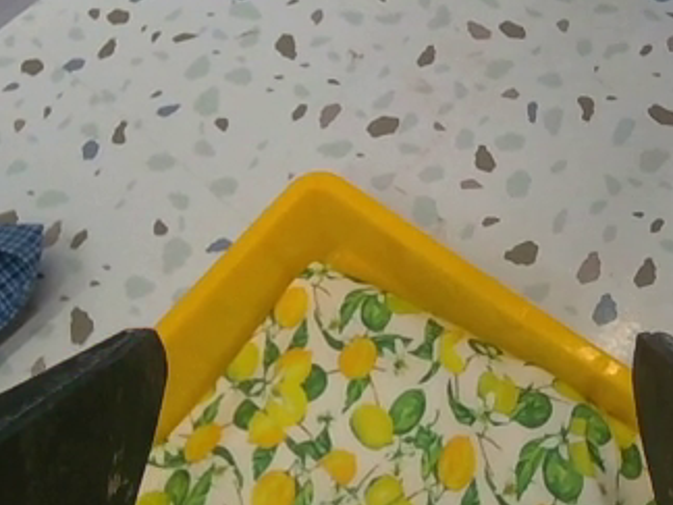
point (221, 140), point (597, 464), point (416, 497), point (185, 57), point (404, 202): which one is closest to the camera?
point (597, 464)

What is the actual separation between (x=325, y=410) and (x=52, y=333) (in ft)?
0.604

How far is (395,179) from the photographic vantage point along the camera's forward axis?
0.497 m

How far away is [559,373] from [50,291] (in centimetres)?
31.2

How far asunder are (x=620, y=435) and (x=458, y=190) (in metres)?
0.185

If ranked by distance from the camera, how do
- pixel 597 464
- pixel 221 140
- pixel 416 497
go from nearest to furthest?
pixel 597 464 < pixel 416 497 < pixel 221 140

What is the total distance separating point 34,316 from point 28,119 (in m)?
0.155

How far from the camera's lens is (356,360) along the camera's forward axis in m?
0.417

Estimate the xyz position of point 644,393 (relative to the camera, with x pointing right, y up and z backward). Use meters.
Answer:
(0.053, -0.025, -0.135)

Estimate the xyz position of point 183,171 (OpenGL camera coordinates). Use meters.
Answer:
(-0.097, 0.052, -0.535)

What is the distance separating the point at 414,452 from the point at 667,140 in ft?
0.803

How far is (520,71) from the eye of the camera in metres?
0.514

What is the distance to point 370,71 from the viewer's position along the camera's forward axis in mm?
540

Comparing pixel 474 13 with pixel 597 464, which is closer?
pixel 597 464

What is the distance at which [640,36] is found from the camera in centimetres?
50.7

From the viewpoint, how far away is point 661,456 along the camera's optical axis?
0.126 meters

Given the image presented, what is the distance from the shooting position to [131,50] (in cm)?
59.6

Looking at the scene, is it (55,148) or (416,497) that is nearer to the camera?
(416,497)

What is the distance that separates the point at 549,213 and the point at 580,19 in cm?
15.2

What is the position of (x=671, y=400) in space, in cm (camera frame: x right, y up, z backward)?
(5.2, -2.3, -12.0)

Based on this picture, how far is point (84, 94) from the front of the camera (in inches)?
23.04

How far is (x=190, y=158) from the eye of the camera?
1.768 ft

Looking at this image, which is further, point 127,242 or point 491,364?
point 127,242
